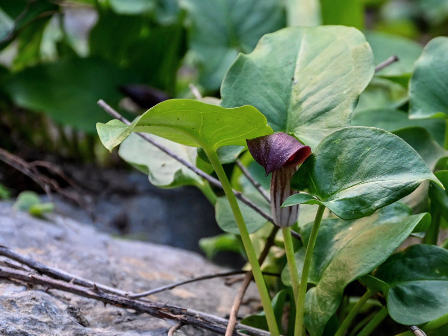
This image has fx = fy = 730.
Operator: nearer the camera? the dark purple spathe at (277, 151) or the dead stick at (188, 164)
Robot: Pretty sure it's the dark purple spathe.
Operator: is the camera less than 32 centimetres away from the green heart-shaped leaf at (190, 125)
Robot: No.
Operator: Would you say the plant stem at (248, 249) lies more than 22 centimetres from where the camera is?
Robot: Yes.
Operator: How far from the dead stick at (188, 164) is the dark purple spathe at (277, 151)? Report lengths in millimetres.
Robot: Best guess: 138 millimetres.
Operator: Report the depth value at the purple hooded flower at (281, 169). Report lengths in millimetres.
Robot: Roughly 479 millimetres from the viewpoint.
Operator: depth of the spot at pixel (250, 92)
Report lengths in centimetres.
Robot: Estimated at 52.6 centimetres.
